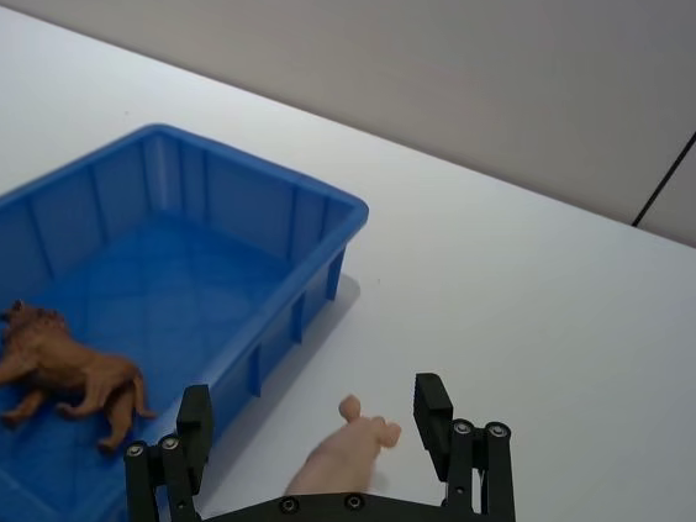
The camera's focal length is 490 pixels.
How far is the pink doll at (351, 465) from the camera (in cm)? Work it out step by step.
Physical span: about 2.7 cm
Edge pixels: (319, 445), (372, 478)
Span in pixels = sqrt((372 - 319)^2 + (478 - 445)^2) = 62 px
Depth = focal length * physical span / span in pixels = 490 * 2.7 / 62 = 21.3 cm
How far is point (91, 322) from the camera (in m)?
0.30
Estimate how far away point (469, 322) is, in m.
0.34
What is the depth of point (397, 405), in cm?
28.3
